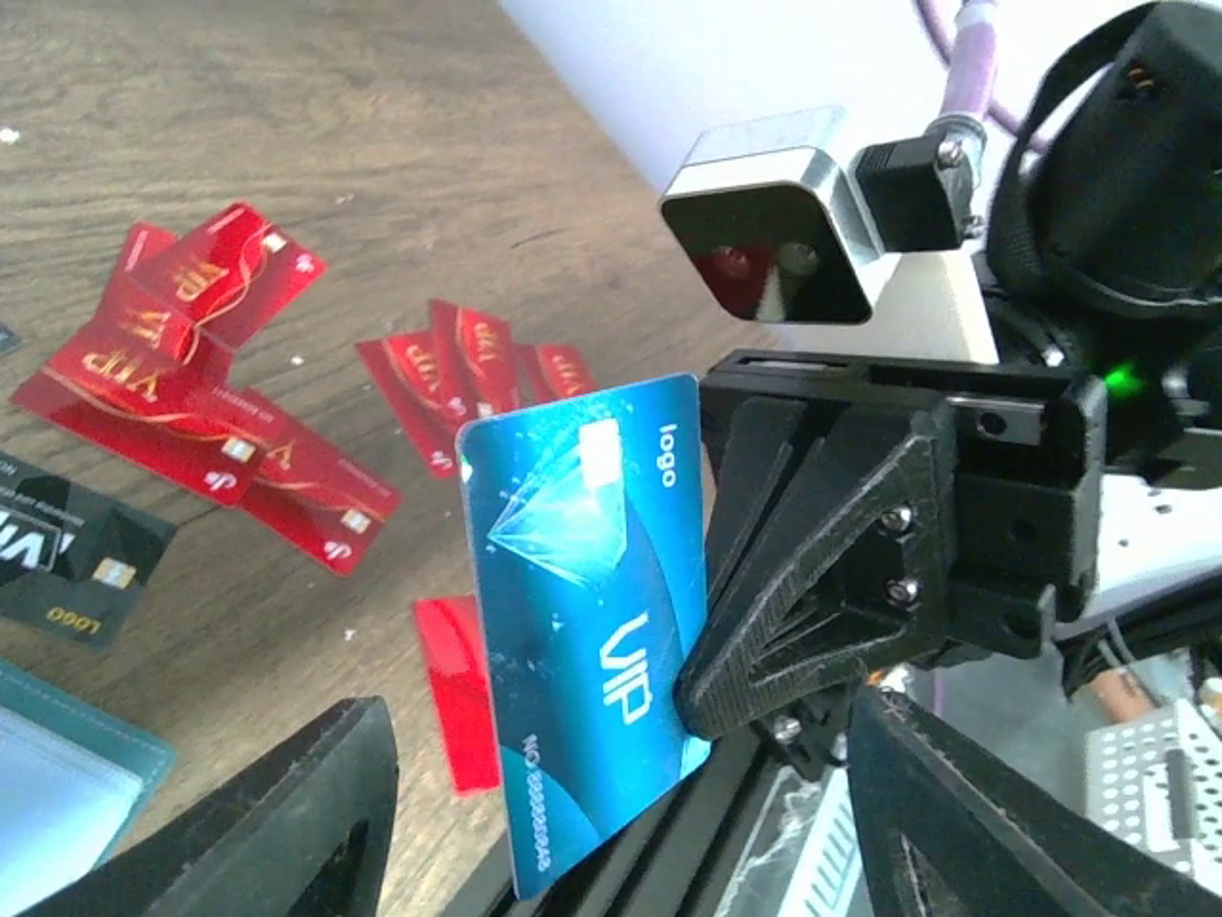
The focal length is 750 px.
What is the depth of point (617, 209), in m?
0.64
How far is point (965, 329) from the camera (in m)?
0.18
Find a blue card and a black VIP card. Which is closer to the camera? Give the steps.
Blue card: at (579, 486), depth ≈ 12.6 cm
Black VIP card: at (83, 553), depth ≈ 26.4 cm
Compare the depths: 12.6 < 26.4
Closer to the camera: blue card
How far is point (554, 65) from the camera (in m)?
0.75
